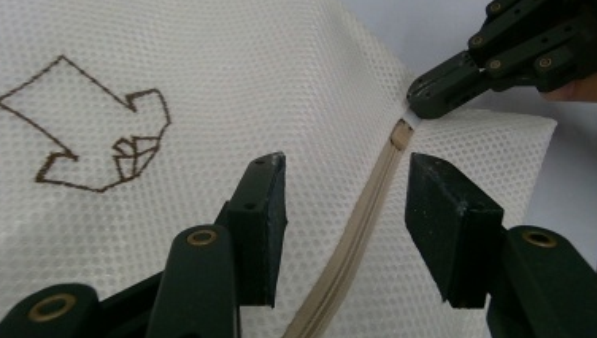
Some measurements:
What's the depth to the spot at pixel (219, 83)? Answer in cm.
As far as I can tell, the spot at pixel (219, 83) is 18.2 cm from the camera.
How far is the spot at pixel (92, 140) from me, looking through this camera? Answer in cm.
The spot at pixel (92, 140) is at a depth of 15.2 cm.
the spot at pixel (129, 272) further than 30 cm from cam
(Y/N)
N
